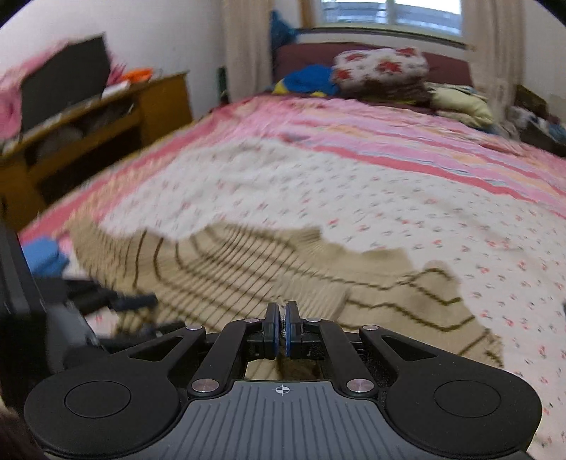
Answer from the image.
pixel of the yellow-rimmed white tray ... not visible
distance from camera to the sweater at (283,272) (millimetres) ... 292
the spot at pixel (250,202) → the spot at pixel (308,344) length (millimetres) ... 350
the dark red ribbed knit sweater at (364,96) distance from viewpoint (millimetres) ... no dark red ribbed knit sweater in view
